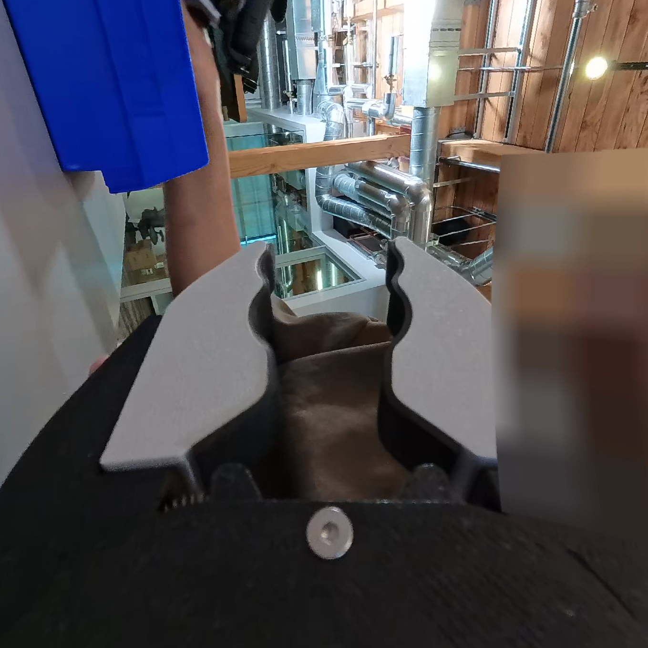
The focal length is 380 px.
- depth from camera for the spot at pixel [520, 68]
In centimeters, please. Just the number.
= 251.2
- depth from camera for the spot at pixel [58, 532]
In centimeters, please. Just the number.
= 6.0
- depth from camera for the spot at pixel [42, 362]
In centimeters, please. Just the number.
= 17.4
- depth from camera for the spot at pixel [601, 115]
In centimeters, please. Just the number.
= 225.0
